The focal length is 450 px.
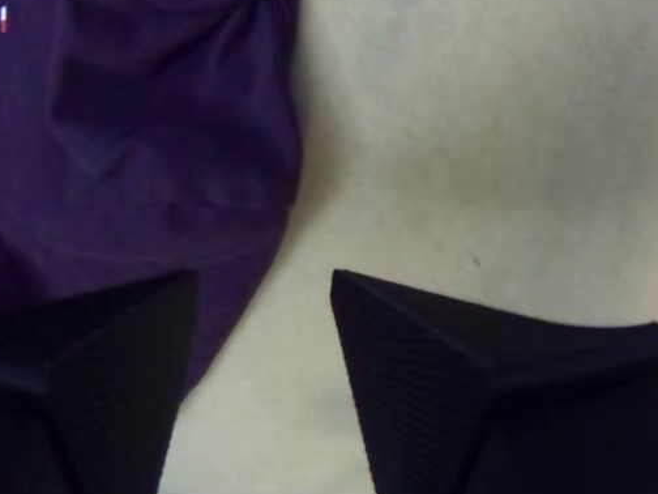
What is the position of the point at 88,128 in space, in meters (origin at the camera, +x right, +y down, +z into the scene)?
(-0.083, -0.039, 0.134)

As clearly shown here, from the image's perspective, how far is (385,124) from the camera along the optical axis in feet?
0.467

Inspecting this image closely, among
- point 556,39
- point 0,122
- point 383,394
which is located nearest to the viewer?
point 383,394

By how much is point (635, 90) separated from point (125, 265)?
199 mm

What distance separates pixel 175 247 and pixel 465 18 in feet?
0.408

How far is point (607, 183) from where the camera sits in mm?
139

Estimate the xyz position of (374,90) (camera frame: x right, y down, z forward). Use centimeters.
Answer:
(1.5, -5.0, 13.9)

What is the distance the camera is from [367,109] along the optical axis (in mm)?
141

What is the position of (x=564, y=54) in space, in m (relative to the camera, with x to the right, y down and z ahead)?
(0.082, -0.060, 0.126)

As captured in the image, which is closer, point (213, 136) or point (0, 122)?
point (213, 136)

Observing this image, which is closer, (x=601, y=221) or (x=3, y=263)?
(x=601, y=221)

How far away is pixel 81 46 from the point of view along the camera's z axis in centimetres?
12.1

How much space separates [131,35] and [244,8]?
3.9cm

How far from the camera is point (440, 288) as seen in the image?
0.160m

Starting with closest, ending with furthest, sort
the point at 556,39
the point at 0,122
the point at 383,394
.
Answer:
the point at 383,394 < the point at 556,39 < the point at 0,122

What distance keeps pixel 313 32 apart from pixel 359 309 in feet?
0.303

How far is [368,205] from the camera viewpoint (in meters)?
0.152

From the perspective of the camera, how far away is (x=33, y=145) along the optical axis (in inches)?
6.22

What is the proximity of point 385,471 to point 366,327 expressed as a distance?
3.1 centimetres

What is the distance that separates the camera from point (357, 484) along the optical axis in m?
0.200

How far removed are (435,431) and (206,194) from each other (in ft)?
0.334

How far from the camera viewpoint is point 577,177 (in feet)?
0.459

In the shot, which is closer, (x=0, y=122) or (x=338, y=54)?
(x=338, y=54)
